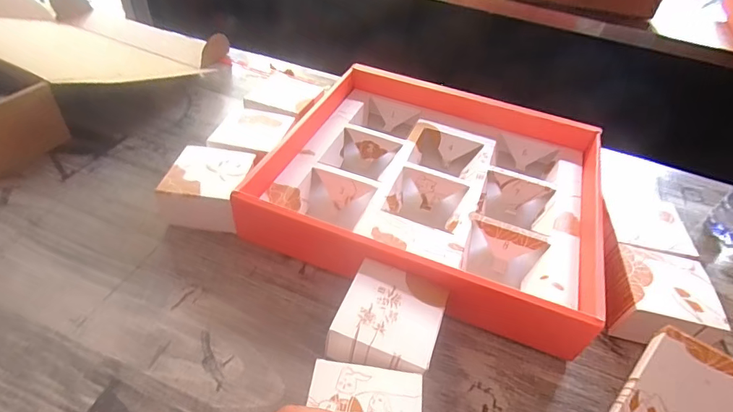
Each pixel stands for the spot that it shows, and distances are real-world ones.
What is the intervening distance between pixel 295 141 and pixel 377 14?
1.709 meters

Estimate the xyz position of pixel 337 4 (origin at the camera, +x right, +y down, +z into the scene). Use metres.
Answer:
(-0.131, -0.926, 1.954)

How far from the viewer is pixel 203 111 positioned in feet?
2.144

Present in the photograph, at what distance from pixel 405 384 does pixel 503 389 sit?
0.113 m

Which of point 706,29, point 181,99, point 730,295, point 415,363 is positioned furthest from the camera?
point 706,29

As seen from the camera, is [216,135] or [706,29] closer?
[216,135]

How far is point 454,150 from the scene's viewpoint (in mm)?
604

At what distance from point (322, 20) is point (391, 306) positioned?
1.884m

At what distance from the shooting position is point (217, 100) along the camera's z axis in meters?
0.691

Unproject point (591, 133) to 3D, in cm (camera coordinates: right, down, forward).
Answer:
(31.0, -10.0, 58.4)

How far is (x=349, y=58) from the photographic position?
2101mm

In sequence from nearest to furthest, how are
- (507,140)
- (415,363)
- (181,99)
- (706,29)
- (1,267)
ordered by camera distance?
(415,363)
(1,267)
(507,140)
(181,99)
(706,29)

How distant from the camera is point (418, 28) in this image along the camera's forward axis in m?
2.074

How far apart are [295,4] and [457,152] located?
158.7cm

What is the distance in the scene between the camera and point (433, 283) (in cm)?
40.1

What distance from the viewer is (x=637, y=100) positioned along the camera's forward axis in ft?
3.228

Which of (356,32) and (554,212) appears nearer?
(554,212)

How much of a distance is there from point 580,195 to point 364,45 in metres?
1.769

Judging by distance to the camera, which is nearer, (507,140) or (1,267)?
(1,267)

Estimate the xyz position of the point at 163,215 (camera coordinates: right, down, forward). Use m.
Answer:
(-0.235, 0.011, 0.491)

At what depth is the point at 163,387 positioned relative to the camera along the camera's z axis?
0.361 meters

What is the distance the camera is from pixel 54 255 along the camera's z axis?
0.445 m

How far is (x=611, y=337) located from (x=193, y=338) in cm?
41.3
